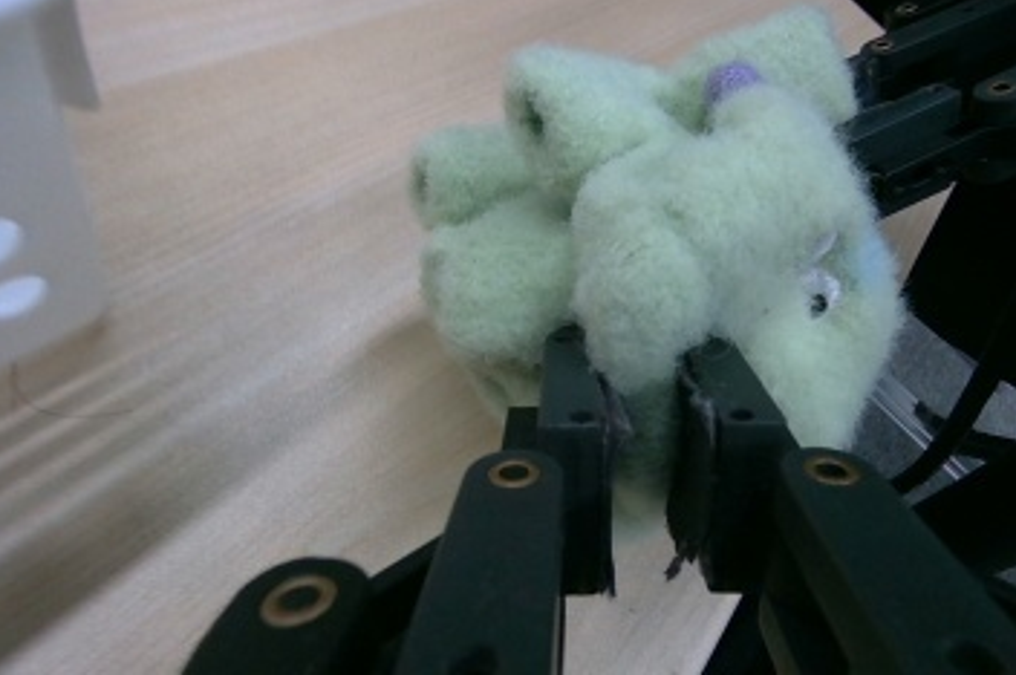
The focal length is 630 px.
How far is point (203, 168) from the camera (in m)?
0.145
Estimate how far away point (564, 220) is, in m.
0.092
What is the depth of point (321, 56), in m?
0.178
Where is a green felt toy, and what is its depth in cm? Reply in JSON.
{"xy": [653, 214], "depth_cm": 7.6}
